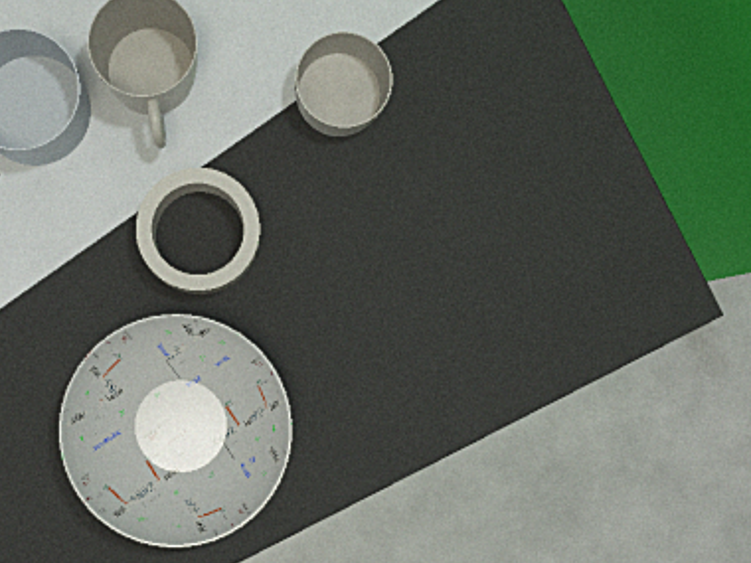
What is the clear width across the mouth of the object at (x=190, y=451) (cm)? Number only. 18.0
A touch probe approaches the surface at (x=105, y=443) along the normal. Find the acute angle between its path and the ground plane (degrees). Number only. 41
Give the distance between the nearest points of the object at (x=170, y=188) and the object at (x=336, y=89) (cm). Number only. 8.1
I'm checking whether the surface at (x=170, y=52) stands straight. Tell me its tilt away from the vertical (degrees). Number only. 90
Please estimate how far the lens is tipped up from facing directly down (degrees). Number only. 8
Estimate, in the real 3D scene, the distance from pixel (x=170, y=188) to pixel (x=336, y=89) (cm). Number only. 17.4
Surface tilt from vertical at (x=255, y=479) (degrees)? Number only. 33
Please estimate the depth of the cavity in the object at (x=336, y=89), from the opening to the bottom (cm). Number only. 5.3
